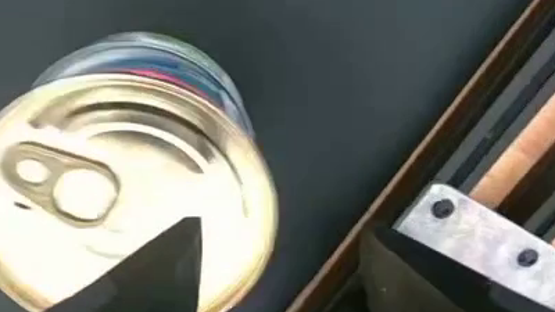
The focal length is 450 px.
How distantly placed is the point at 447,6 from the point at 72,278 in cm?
17.3

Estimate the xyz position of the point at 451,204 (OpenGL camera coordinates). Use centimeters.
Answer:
(7.7, -2.2, -20.8)

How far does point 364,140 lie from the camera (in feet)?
0.681

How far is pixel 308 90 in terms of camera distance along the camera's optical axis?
0.195 metres

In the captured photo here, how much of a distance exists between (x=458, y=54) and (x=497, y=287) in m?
0.146

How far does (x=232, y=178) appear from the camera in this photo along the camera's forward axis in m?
0.117

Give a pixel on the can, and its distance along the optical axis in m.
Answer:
[120,233], 0.120 m

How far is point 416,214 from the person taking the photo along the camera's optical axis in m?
0.206

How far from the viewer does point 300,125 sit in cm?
20.1

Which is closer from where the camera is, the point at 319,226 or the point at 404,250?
the point at 404,250

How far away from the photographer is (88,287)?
68mm

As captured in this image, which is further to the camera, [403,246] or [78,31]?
[78,31]

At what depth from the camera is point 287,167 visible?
0.207m

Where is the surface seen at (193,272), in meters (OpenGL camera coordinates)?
(-0.017, -0.024, -0.092)

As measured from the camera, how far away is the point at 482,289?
73 mm

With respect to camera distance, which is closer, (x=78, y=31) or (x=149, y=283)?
(x=149, y=283)

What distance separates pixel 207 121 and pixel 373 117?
11.1cm

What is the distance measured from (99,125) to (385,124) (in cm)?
13.5
